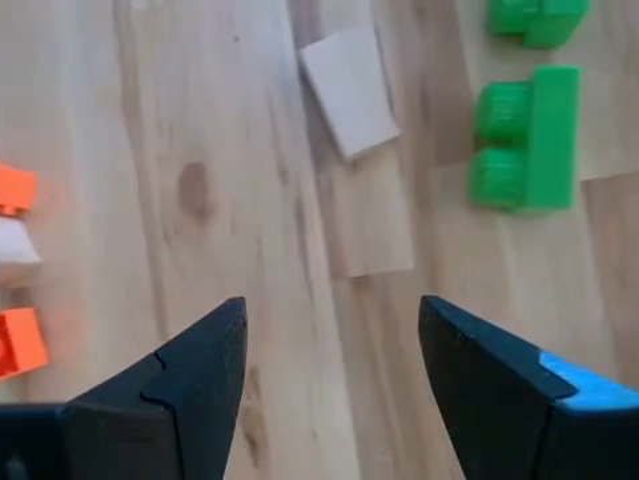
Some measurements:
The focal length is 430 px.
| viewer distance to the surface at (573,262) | 9 inches. |
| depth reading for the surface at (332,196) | 9 inches. |
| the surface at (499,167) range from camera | 8 inches. |
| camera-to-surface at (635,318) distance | 9 inches. |
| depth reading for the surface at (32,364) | 8 inches. |
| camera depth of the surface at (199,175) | 9 inches. |
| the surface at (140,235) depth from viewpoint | 9 inches. |
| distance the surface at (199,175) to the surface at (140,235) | 2 inches. |
